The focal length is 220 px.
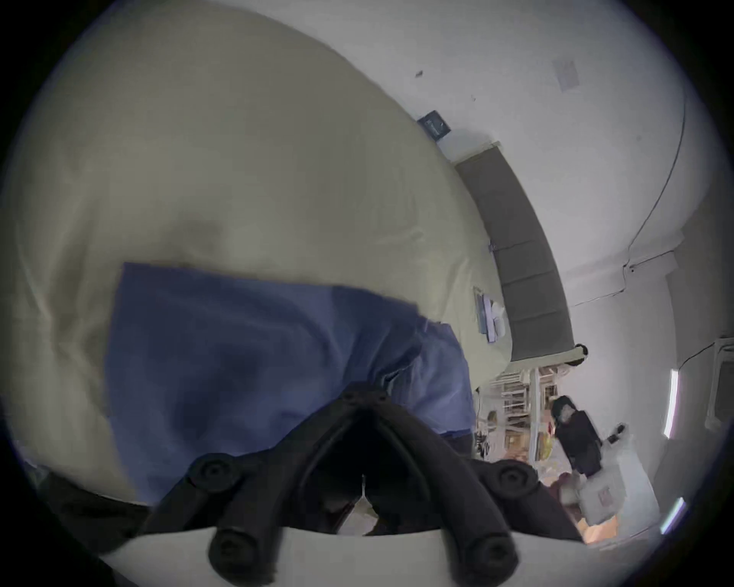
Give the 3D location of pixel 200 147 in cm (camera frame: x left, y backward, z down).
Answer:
(14.5, -12.3, -12.8)

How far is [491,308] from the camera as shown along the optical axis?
0.674 m

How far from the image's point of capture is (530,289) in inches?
28.56

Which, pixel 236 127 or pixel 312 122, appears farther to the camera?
pixel 312 122

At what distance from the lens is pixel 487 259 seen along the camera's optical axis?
0.785 metres

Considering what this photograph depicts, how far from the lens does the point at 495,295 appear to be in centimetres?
74.0

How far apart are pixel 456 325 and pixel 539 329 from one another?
1.855 ft

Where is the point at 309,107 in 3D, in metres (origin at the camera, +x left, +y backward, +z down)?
(0.089, -0.242, -0.286)

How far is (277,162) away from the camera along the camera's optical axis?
0.604ft

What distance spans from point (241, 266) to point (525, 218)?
107.1cm

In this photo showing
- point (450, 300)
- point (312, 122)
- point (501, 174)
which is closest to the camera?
point (312, 122)

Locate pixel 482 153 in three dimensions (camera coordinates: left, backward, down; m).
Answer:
(-0.654, -0.954, -0.800)

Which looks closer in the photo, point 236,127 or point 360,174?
point 236,127

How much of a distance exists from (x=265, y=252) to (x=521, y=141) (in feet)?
5.167

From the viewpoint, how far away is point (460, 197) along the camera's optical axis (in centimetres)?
78.7

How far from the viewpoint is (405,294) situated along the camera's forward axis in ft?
0.977

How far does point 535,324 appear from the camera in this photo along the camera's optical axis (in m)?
0.694

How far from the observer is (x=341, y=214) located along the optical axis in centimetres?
24.0

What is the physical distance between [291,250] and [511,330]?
89.0 cm

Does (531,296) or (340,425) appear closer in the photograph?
(340,425)

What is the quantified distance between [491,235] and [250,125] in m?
0.992

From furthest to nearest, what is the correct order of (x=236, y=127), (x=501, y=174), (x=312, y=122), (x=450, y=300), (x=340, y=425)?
(x=501, y=174) → (x=450, y=300) → (x=312, y=122) → (x=236, y=127) → (x=340, y=425)

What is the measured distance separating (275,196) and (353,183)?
0.132 metres
